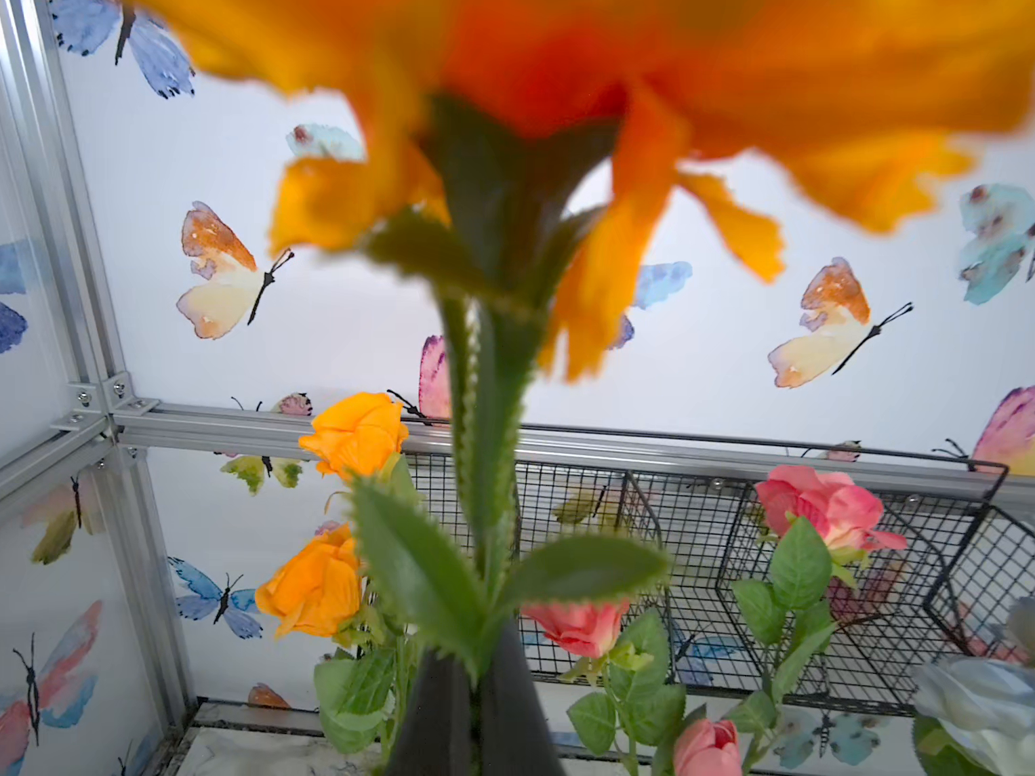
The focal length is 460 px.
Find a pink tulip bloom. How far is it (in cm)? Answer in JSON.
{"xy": [716, 740], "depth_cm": 28.1}
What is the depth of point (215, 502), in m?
0.49
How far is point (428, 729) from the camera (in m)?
0.06
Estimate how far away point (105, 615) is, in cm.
47.4
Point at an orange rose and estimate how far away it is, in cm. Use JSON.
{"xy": [309, 594], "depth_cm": 27.3}
